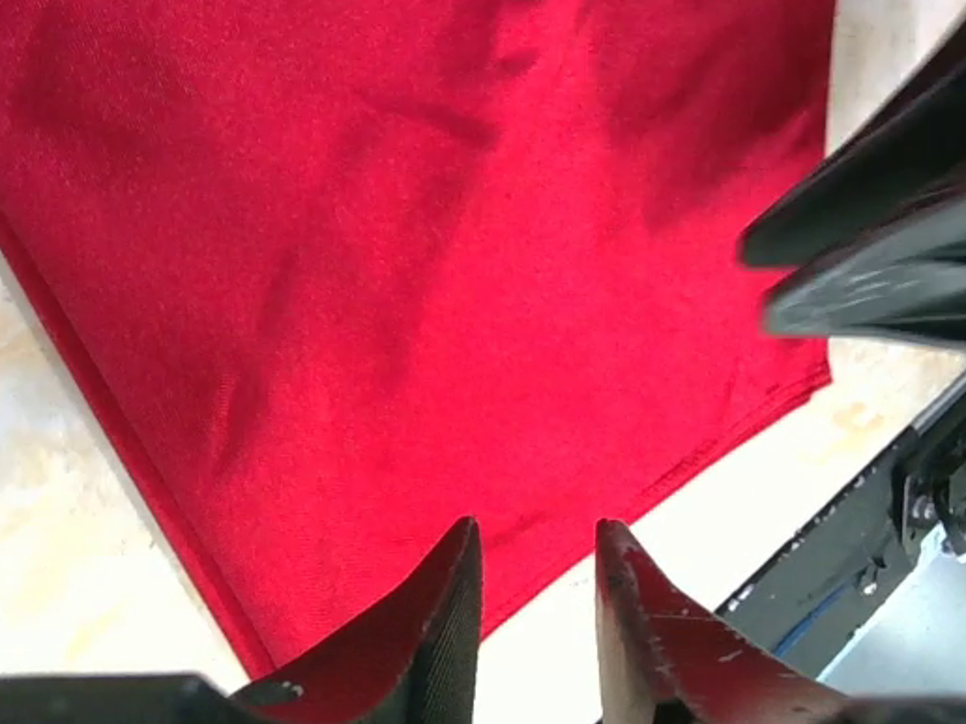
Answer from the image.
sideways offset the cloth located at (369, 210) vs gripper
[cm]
left by 3.9

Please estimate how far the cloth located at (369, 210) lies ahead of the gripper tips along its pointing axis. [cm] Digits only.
7.7

